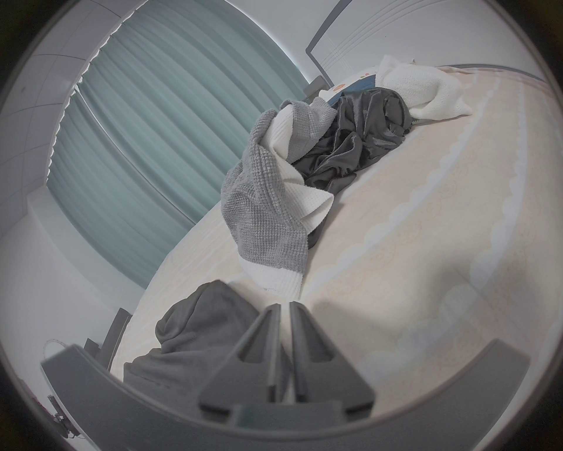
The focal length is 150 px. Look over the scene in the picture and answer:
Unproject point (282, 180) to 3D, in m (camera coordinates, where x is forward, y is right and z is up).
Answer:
(0.130, 0.001, 0.040)

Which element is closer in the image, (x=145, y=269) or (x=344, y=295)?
(x=344, y=295)

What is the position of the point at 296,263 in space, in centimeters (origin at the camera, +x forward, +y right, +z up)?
(13.1, 1.4, -3.3)

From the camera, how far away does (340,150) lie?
170 millimetres

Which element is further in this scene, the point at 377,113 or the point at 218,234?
the point at 218,234

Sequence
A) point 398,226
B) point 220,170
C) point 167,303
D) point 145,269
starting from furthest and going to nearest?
point 145,269
point 220,170
point 167,303
point 398,226

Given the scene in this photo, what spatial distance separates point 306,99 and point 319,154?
1.405m

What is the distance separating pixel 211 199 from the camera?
1387 mm

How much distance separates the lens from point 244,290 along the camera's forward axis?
0.171 meters

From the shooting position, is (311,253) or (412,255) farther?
(311,253)

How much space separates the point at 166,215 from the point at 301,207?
173.6 centimetres

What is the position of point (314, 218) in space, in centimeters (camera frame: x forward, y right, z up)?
(14.9, 3.3, 0.7)

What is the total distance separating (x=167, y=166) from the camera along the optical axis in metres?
1.158

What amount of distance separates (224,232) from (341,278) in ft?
1.125

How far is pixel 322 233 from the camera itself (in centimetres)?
15.6

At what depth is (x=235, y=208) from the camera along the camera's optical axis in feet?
0.542

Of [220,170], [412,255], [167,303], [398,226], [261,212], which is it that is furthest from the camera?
[220,170]

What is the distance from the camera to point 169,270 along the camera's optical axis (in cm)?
61.3

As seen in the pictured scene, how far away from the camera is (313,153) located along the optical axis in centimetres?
18.0

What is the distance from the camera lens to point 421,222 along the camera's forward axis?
9.0 centimetres

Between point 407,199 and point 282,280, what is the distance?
0.134 m

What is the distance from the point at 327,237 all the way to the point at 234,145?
135.6cm

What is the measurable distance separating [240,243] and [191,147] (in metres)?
1.406
